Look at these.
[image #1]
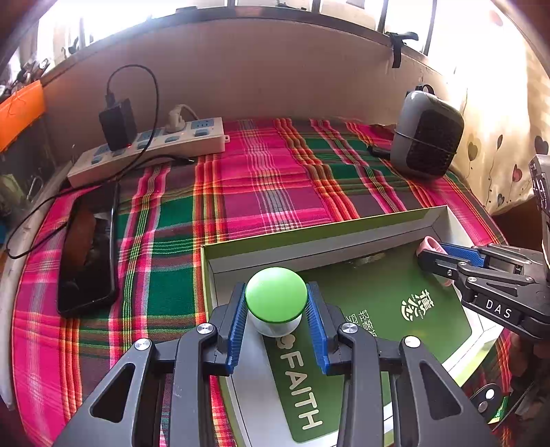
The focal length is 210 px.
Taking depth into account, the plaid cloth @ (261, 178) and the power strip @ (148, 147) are 6.3 inches apart.
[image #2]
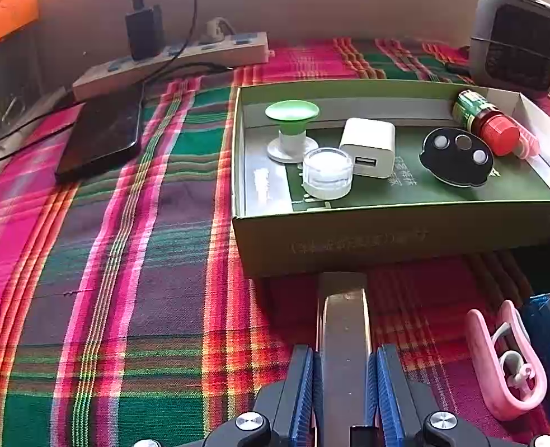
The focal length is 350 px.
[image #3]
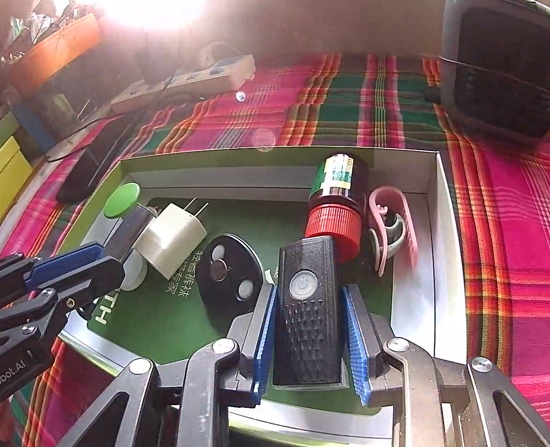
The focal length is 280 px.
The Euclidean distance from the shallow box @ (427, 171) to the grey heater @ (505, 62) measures 4.8 inches.
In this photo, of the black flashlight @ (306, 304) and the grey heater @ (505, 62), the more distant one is the grey heater.
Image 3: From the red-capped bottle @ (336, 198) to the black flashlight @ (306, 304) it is 2.1 inches.
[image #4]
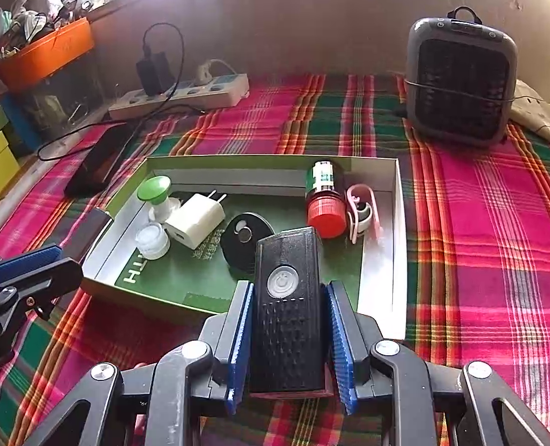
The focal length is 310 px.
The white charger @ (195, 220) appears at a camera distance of 9.3 inches.
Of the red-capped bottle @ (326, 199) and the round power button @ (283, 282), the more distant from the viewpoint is the red-capped bottle.
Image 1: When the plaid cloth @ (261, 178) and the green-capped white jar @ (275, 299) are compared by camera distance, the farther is the plaid cloth.
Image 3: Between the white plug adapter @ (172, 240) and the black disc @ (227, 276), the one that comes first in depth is the black disc.
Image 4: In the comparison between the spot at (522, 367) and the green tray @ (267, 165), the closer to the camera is the spot at (522, 367).
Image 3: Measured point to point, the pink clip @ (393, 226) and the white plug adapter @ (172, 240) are 4.9 inches apart.
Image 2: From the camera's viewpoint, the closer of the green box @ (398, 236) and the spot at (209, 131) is the green box @ (398, 236).
